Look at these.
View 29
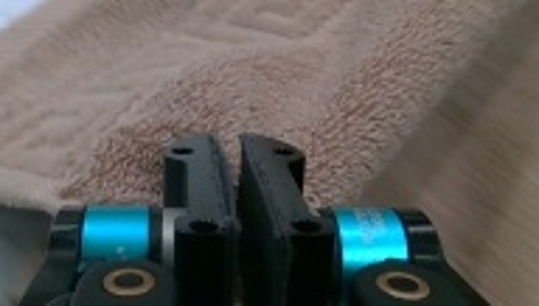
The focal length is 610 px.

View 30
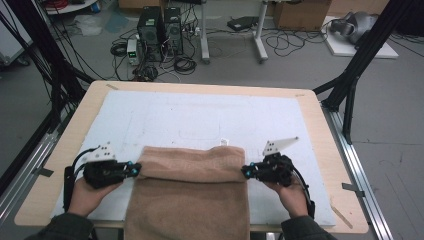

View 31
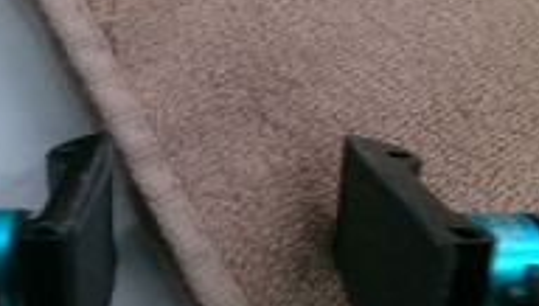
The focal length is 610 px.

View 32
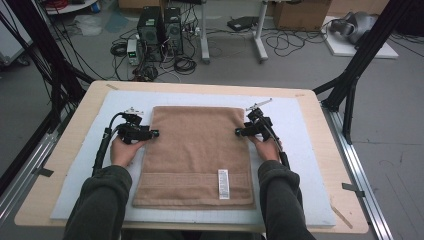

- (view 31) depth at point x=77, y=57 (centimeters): 9.0
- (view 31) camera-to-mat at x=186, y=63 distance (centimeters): 10.5
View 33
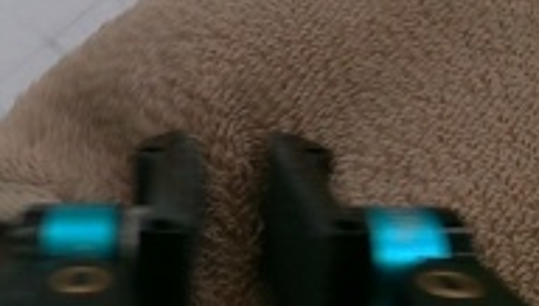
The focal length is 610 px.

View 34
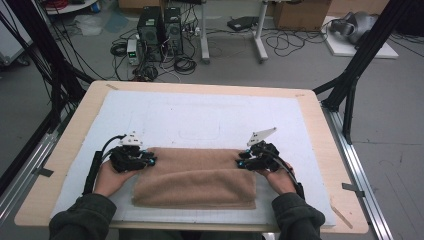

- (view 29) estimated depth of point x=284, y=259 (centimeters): 8.1
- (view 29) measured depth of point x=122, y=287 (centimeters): 7.1
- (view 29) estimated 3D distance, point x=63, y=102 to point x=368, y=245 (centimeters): 13.0
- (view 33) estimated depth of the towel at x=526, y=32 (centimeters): 14.9
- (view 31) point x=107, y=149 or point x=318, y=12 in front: point x=107, y=149
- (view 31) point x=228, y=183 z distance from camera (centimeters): 9.7
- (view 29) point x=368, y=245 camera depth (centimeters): 8.6
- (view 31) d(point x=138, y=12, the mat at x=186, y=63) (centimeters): 1.3
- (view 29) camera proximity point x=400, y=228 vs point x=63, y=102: point x=400, y=228
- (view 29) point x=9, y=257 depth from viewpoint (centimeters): 15.7
